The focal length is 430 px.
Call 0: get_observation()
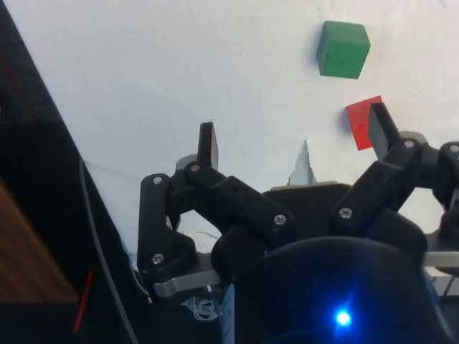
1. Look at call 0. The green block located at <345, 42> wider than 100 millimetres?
Nope.
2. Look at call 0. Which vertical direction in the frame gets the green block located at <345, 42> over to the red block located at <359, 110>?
Down.
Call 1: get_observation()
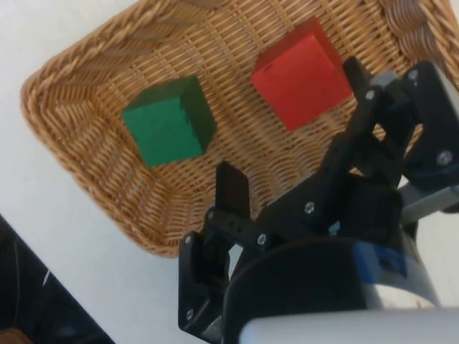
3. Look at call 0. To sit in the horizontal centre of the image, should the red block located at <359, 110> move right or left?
Left.
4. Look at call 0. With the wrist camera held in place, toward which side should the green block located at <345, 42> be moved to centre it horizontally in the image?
Left.
